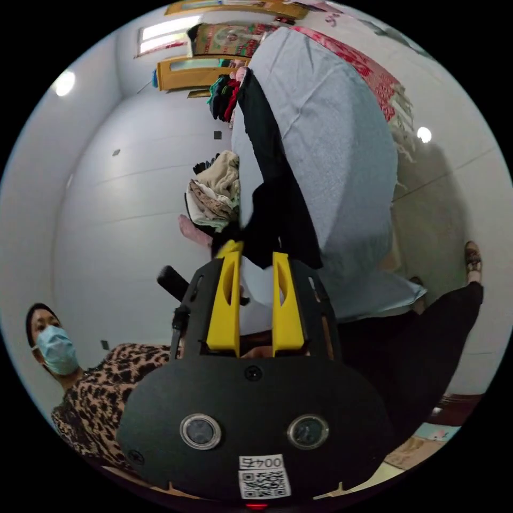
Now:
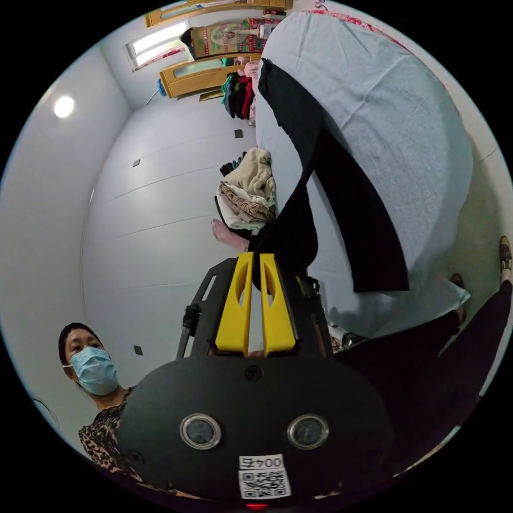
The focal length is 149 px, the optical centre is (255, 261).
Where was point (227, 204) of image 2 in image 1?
[195, 201]
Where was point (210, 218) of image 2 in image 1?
[178, 214]
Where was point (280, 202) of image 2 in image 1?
[243, 203]
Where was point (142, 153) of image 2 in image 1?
[124, 143]
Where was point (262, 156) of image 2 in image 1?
[232, 159]
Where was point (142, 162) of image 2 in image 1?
[122, 152]
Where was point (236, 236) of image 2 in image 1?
[201, 233]
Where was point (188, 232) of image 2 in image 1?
[158, 226]
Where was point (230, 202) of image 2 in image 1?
[197, 199]
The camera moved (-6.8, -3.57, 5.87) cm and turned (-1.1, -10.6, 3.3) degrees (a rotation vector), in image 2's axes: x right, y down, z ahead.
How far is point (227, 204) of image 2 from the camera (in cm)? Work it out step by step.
In image 1: (195, 201)
Lens distortion: too large to triangulate
Depth by eye ≈ 74.1 cm
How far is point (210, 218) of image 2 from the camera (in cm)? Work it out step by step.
In image 1: (178, 214)
Lens distortion: too large to triangulate
Depth by eye ≈ 123.9 cm
